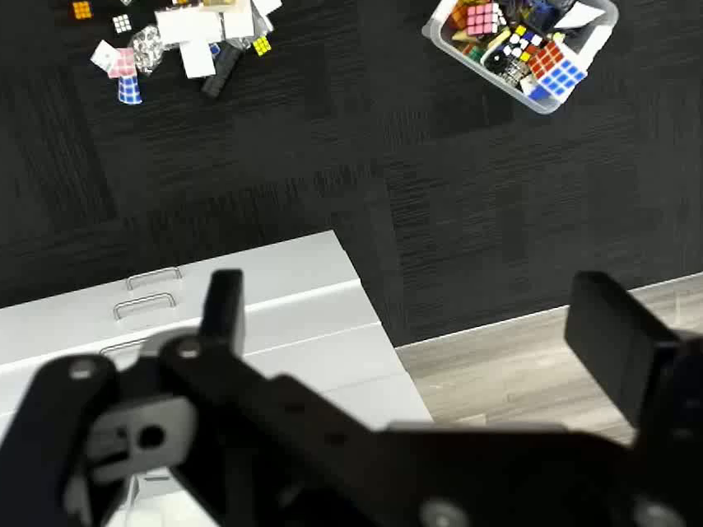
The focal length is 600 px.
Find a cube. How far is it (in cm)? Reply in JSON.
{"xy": [560, 75], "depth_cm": 130.5}
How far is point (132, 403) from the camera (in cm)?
11.0
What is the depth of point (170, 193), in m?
1.39
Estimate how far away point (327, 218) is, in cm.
145.3
